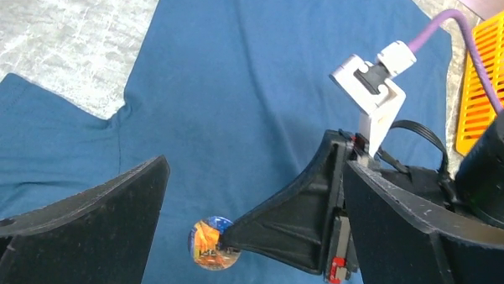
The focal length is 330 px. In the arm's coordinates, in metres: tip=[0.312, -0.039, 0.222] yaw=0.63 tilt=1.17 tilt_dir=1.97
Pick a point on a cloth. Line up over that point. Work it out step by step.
Cloth: at (267, 5)
Going straight down, the gripper lands at: (164, 185)
Gap right in the image: about 0.106 m
Gap up in the image: about 0.226 m
Image right, in the arm's axes = (cos(yaw), sin(yaw)) = (cos(0.63), sin(0.63)) = (0.808, 0.589)
Image up, in the arm's axes = (-sin(yaw), cos(yaw)) = (-0.589, 0.808)
Move = gap right * image right + gap up * image up = 0.106 * (0.808, 0.589) + 0.226 * (-0.589, 0.808) = (-0.047, 0.245) m
Target = tip + move = (0.312, -0.039) + (-0.047, 0.245) = (0.265, 0.206) m
Length of the move = sqrt((-0.047)^2 + 0.245^2) = 0.249 m
Already lined up (within 0.02 m)? 0.249 >= 0.02, so no
